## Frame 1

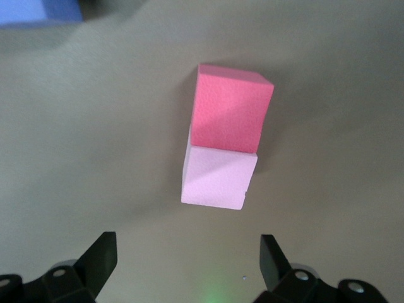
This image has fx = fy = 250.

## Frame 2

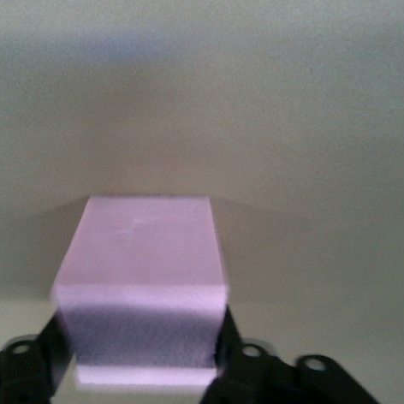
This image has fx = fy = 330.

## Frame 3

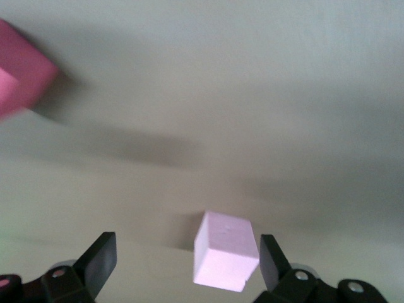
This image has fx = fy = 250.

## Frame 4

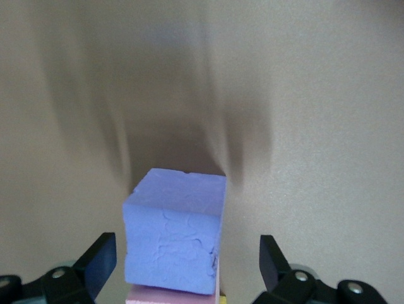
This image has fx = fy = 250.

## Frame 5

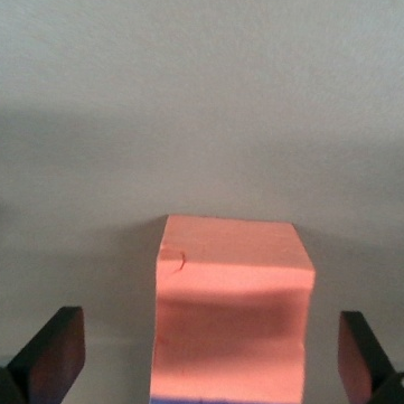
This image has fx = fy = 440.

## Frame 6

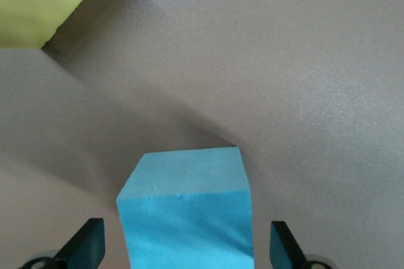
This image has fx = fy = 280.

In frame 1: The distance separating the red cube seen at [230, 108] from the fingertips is 108 mm.
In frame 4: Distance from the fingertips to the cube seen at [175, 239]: 26 mm.
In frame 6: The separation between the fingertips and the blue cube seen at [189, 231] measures 36 mm.
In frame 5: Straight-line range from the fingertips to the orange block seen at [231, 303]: 13 mm.
